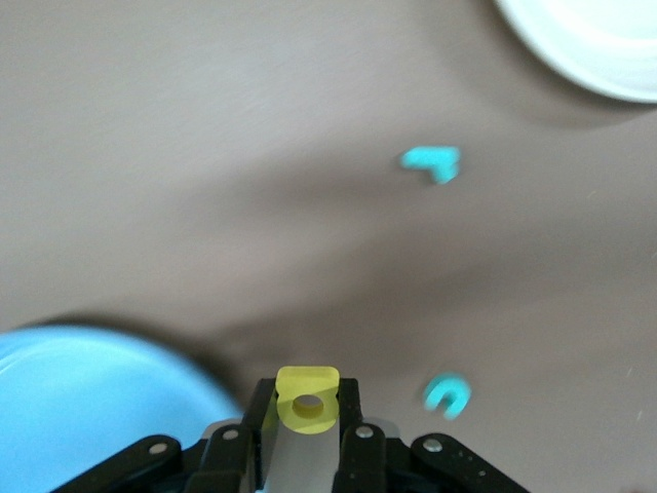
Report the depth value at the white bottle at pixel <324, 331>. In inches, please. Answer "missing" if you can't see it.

missing

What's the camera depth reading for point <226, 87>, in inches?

7.6

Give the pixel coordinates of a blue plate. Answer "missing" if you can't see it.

<92, 401>

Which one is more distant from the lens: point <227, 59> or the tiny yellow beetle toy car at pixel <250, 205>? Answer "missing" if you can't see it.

missing

